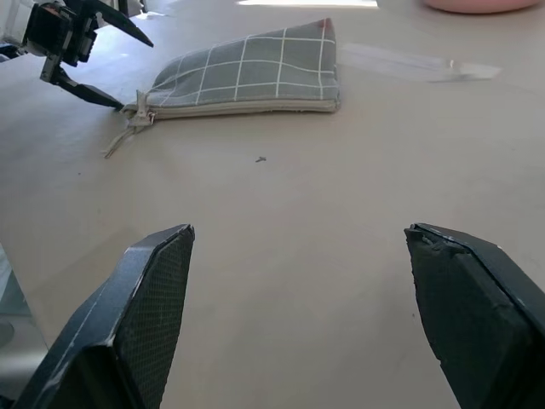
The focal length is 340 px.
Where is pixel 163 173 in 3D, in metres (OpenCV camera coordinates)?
(-0.085, -0.025, 0.272)

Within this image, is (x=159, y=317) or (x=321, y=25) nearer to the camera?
(x=159, y=317)

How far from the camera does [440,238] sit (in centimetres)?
8.3

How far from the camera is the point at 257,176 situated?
9.72 inches

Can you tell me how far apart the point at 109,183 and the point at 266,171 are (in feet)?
0.434

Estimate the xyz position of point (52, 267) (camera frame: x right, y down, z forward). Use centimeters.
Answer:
(-14.2, 4.1, 21.9)

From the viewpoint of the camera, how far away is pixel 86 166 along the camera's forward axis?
0.986 feet

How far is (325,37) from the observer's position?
323 mm

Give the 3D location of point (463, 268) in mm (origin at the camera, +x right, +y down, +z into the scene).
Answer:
(42, 14, 71)

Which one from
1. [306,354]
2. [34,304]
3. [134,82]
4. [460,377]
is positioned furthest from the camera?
[134,82]

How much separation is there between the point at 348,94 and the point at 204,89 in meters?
0.138

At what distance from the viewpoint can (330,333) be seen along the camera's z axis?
0.458 ft

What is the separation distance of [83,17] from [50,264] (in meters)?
0.240

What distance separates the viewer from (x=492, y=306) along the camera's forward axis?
0.062 meters

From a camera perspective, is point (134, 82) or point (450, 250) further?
point (134, 82)

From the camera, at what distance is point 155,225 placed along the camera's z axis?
8.93 inches

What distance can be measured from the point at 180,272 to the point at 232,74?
10.55 inches

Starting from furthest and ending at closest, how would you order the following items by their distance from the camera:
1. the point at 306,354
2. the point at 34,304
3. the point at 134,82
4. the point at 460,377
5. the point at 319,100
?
the point at 134,82
the point at 319,100
the point at 34,304
the point at 306,354
the point at 460,377

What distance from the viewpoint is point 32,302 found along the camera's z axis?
20.1 centimetres

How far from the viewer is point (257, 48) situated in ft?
1.066

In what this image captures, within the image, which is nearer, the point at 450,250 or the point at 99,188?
the point at 450,250

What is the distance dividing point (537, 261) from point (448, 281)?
0.116 m

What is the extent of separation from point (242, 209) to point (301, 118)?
0.400 feet
